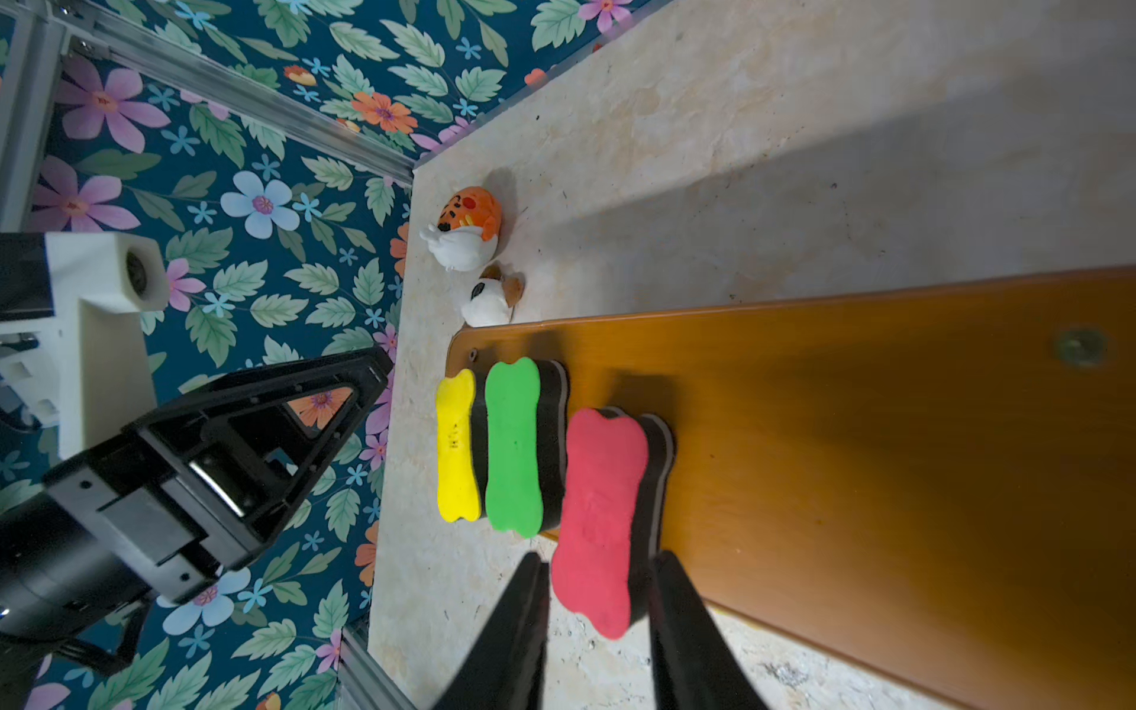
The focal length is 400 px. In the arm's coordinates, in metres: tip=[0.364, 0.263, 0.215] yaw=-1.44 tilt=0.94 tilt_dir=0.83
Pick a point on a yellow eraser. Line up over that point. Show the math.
Yellow eraser: at (459, 496)
Where the gripper would land: (698, 530)
Error right in the image ≈ -0.118 m
Error up in the image ≈ 0.000 m
Image right, in the arm's axes = (cos(yaw), sin(yaw)) = (cos(-1.44), sin(-1.44)) = (0.130, -0.991)
Image up, in the arm's axes = (-sin(yaw), cos(yaw)) = (0.991, 0.130)
Move = error right × image right + error up × image up = -0.118 × (0.130, -0.991) + 0.000 × (0.991, 0.130) = (-0.015, 0.117) m
Target = tip + move = (0.364, 0.263) + (-0.015, 0.117) = (0.349, 0.380) m
Length of the move = √((-0.015)² + 0.117²) = 0.118 m
Lined up before the move (within 0.02 m)? 0.118 ≥ 0.02, so no
